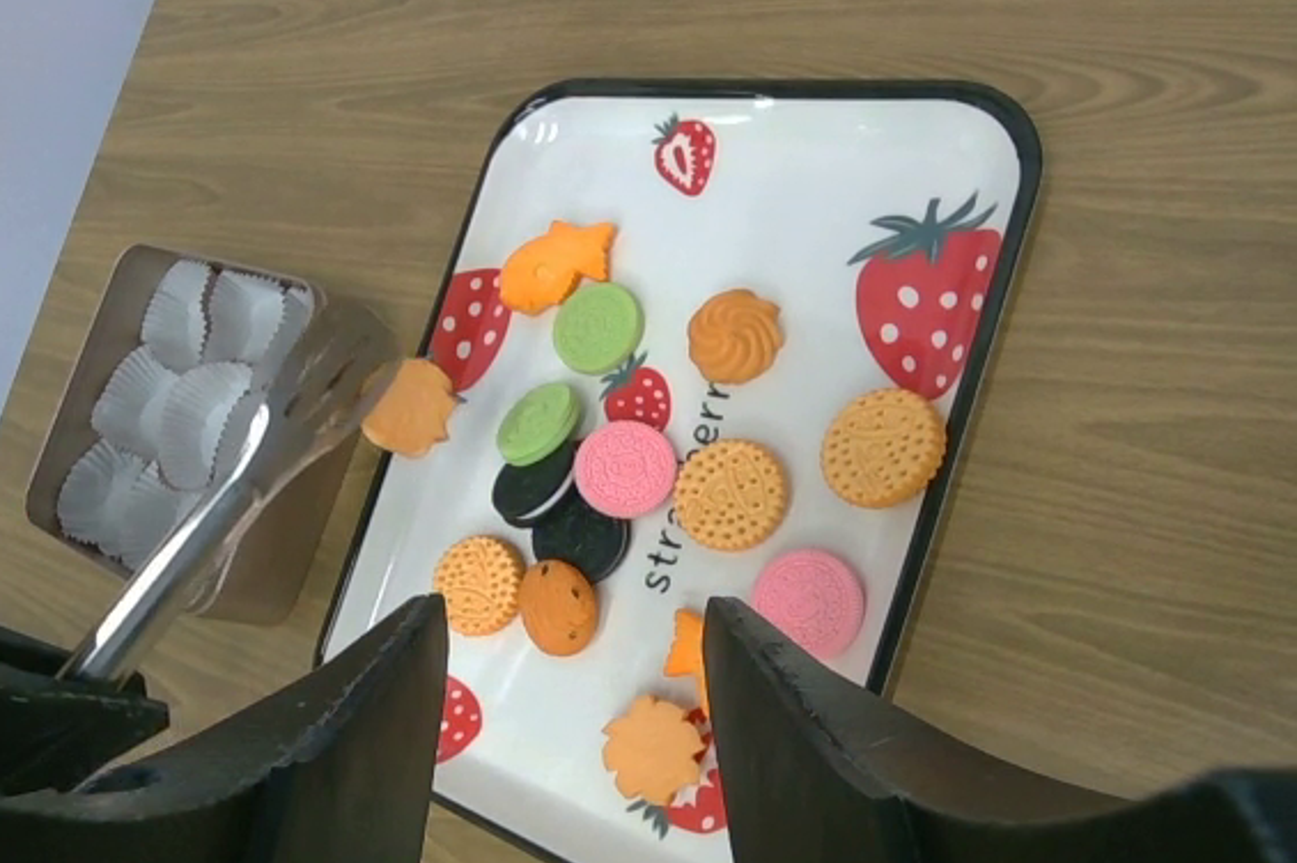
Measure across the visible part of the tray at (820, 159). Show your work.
Real size: about 35.4 cm
Edges: (541, 852), (797, 83)
Apparent size = sqrt((797 - 541)^2 + (852 - 83)^2) = 810 px
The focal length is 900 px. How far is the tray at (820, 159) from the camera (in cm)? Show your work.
Depth = focal length * real size / apparent size = 900 * 35.4 / 810 = 39.3 cm
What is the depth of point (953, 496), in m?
0.341
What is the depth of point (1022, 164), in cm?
34.1
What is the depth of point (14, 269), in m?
0.683
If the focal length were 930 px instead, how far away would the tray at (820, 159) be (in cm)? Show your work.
Depth = focal length * real size / apparent size = 930 * 35.4 / 810 = 40.6 cm
